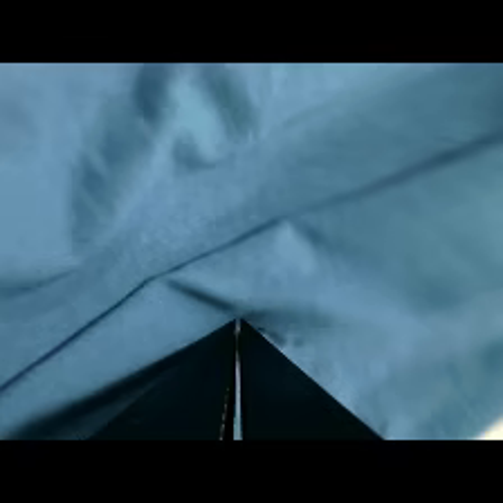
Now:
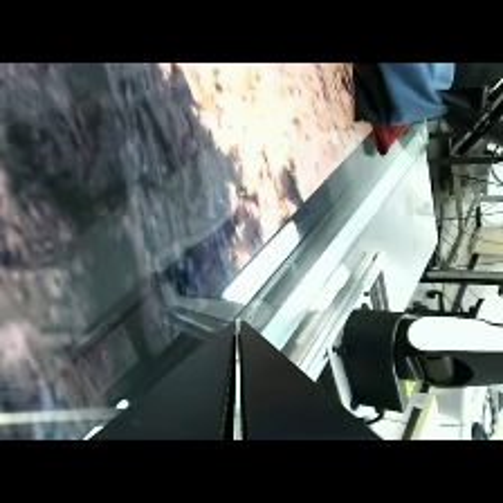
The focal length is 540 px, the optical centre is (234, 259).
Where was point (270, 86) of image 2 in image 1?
out of view
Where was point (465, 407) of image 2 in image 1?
out of view
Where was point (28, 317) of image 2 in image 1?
out of view
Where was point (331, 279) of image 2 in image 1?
out of view
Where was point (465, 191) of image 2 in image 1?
out of view
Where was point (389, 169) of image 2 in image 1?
out of view
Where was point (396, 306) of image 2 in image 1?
out of view
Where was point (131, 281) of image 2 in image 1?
out of view
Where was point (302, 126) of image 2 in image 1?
out of view
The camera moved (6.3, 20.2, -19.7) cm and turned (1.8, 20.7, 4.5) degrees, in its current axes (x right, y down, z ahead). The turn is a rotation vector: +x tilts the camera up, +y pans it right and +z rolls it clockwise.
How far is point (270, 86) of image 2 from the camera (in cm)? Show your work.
In image 1: out of view, so can't triangulate
Depth by eye ≈ 62.2 cm
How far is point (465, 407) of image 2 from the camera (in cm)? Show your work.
In image 1: out of view, so can't triangulate
Depth by eye ≈ 153.0 cm
